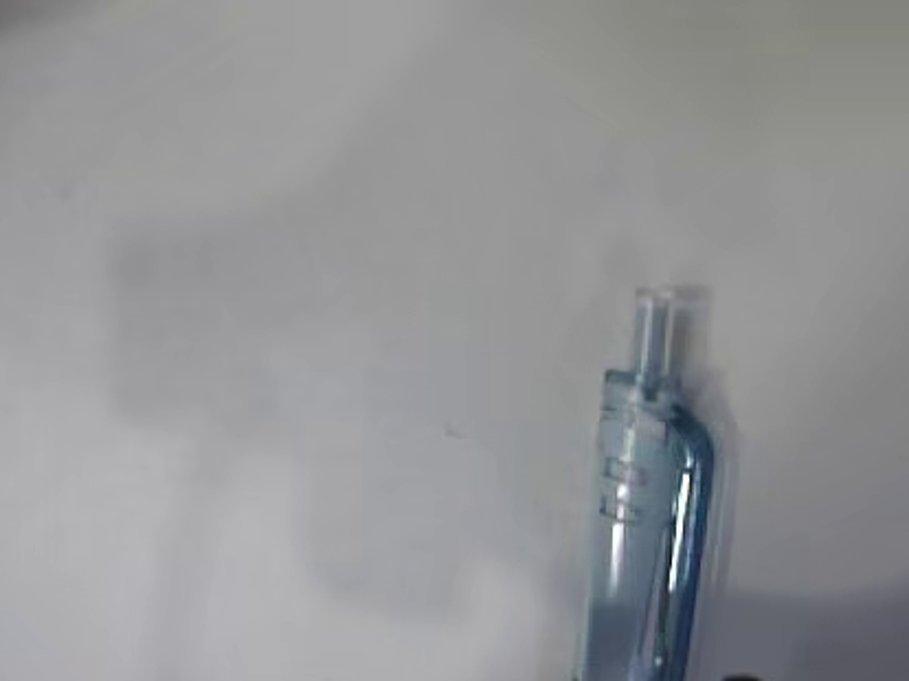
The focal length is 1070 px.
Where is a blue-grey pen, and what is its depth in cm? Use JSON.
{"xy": [653, 466], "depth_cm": 14.2}
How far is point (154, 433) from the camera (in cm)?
16.2
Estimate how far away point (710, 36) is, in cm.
14.6
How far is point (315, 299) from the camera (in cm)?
15.7
